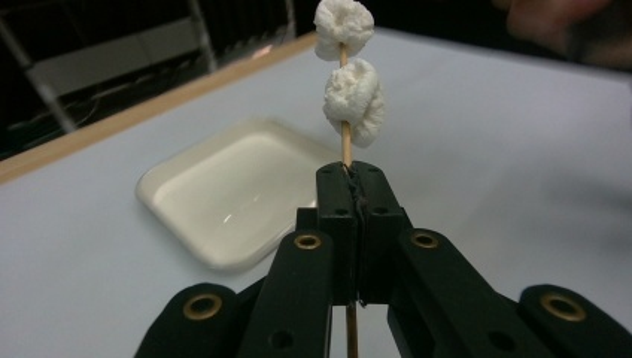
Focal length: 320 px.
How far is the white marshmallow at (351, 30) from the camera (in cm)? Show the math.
Physical size ~ 2.1 cm
Edges: (316, 30), (373, 30)
Size in pixels = 373 - 316 = 57 px
Depth = focal length * physical size / size in pixels = 320 * 2.1 / 57 = 11.8 cm
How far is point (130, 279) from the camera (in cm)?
23.1
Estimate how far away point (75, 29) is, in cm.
152.0
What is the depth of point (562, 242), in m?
0.229
